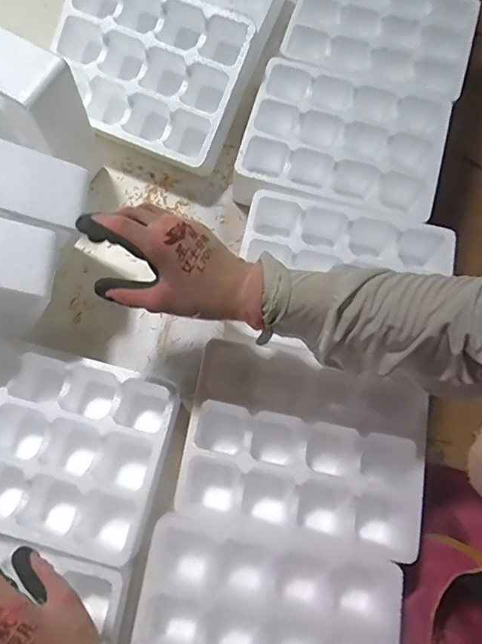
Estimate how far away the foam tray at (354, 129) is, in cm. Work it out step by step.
Opposite edges: (246, 125), (440, 169)
Physical span ~ 26.3 cm
Span in the image = sqrt((440 - 246)**2 + (169 - 125)**2) = 199 px
Focal length ~ 480 px
Depth = focal length * physical span / span in the image = 480 * 26.3 / 199 = 63.4 cm
